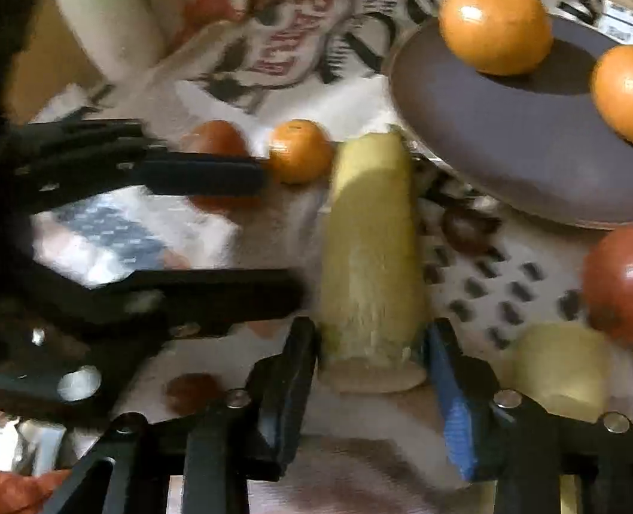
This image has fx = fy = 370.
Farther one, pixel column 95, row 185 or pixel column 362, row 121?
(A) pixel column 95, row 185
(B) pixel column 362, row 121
B

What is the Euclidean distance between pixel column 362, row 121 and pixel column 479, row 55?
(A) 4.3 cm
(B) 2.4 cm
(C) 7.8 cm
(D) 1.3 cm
C

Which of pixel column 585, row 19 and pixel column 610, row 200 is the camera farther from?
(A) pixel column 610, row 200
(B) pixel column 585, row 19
B

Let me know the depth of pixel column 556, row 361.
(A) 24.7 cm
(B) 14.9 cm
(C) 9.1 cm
C

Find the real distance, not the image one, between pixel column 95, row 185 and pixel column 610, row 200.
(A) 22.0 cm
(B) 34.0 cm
A

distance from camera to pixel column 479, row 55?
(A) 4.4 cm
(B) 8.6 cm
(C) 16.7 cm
C

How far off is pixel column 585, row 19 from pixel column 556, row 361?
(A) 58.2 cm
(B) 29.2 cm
B

